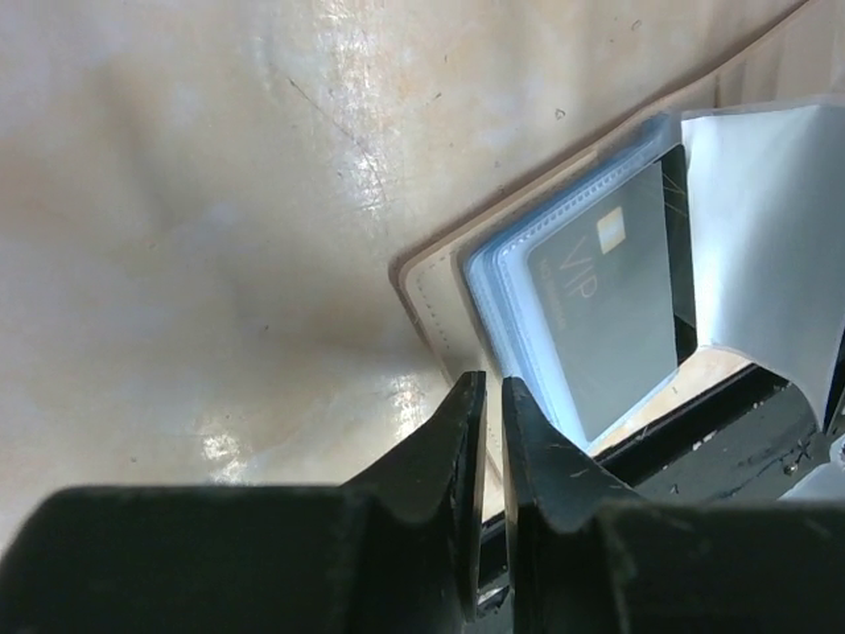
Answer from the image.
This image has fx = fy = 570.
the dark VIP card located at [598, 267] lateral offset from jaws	0.028m to the right
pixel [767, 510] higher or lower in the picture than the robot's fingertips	lower
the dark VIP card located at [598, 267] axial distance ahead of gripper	0.025m
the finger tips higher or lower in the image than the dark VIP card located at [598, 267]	lower
